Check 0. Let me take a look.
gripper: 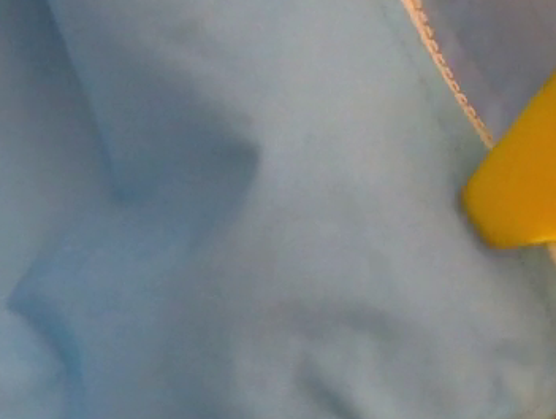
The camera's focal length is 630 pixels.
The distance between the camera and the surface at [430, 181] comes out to 14 centimetres.
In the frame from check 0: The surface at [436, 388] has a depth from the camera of 13 centimetres.
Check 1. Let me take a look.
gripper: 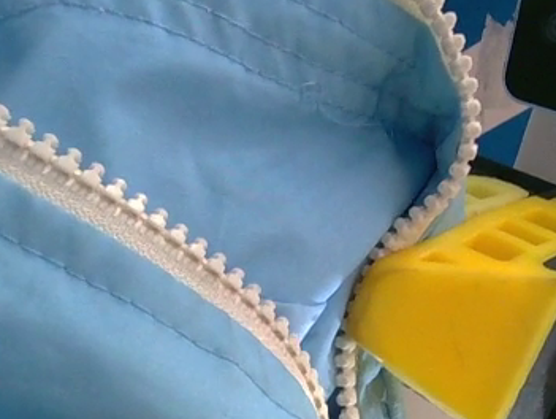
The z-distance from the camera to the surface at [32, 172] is 8 centimetres.
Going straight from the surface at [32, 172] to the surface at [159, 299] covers 2 centimetres.
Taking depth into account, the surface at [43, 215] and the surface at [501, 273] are 7 centimetres apart.
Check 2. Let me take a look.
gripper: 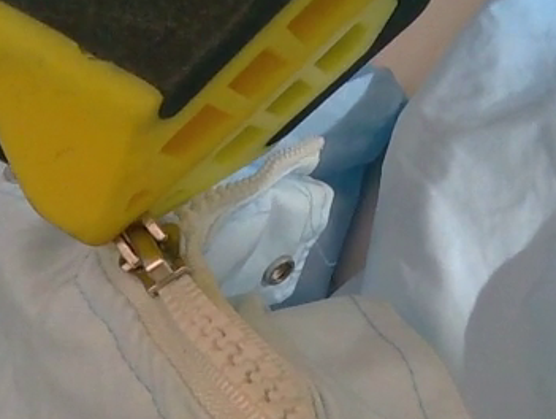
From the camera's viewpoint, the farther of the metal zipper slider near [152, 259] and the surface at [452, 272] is the surface at [452, 272].
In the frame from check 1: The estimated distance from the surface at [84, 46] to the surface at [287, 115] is 4 centimetres.
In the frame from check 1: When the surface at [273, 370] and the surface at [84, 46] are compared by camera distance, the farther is the surface at [84, 46].
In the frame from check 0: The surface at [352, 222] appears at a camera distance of 14 centimetres.
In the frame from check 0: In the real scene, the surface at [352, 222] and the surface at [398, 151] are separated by 2 centimetres, point to point.
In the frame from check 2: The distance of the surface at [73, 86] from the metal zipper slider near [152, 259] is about 3 centimetres.
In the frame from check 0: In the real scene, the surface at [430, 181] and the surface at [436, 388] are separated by 5 centimetres, point to point.
